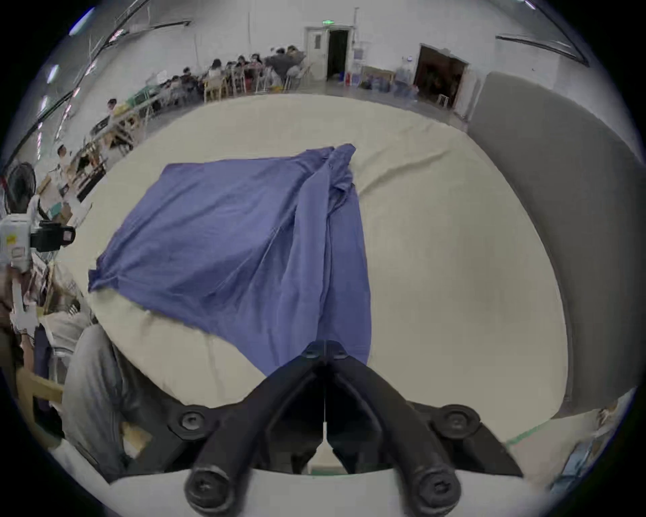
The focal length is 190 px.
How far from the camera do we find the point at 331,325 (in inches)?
9.01

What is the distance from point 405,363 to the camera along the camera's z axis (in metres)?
0.198

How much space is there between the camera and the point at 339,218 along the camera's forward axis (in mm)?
315

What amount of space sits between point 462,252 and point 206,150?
730 millimetres

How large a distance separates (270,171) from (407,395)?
38.4cm

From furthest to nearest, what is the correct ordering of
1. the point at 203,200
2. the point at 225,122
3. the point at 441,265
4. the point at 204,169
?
the point at 225,122 > the point at 204,169 > the point at 203,200 > the point at 441,265

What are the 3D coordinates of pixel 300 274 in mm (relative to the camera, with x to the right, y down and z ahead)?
(-30, 21, 254)

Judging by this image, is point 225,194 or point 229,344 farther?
point 225,194

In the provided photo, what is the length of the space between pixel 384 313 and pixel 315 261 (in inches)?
4.55

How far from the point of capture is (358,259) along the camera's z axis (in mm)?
275

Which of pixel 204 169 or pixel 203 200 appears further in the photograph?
pixel 204 169

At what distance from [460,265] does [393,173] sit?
0.852ft

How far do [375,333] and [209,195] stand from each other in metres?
0.382

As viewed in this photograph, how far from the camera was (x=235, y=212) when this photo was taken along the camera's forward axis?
0.305 metres

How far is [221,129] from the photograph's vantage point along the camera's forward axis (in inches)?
22.70

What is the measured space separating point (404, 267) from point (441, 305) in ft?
0.265

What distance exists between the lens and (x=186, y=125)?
0.698 metres

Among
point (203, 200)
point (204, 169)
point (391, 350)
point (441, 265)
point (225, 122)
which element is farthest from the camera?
point (225, 122)

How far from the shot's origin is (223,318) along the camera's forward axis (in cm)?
23.1

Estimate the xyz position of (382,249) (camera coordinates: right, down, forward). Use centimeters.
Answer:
(9.2, -1.4, 28.6)

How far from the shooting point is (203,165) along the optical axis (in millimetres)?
406

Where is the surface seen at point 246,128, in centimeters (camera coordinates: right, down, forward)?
(-28.0, -47.7, 55.9)
